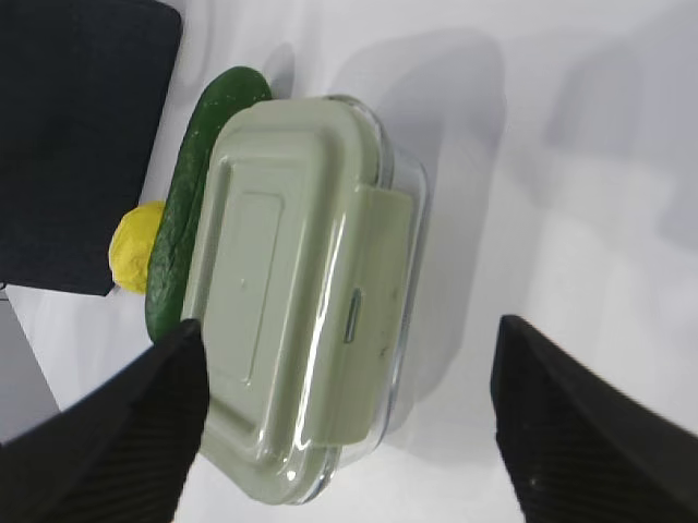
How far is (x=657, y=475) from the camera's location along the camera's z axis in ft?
0.211

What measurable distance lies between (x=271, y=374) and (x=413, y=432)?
0.214ft

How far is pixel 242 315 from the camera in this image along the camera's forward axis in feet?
0.676

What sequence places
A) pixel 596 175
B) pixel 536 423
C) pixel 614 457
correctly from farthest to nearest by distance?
1. pixel 596 175
2. pixel 536 423
3. pixel 614 457

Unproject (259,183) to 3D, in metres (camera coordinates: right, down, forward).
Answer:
(-0.036, -0.023, 0.210)

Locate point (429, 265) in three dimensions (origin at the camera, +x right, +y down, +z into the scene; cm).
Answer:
(3.2, 1.0, 22.0)

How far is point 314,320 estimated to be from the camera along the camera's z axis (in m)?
0.184

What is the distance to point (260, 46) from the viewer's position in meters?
0.329

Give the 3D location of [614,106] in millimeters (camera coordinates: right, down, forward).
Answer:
(84, -44, 173)

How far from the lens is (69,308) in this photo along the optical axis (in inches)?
20.83

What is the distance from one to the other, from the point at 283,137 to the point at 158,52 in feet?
0.877

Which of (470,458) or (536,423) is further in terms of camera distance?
(470,458)

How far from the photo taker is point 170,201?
308mm

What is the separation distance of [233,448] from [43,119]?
0.977 ft

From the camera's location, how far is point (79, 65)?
1.255 ft

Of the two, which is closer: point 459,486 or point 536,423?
point 536,423

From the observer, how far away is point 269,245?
198 millimetres

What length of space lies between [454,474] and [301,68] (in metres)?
0.217

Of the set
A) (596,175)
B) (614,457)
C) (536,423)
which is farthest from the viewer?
(596,175)

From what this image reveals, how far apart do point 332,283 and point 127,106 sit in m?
0.305

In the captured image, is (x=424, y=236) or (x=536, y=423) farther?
(x=424, y=236)

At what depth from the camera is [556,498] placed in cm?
8.8

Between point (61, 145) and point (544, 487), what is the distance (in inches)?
15.64
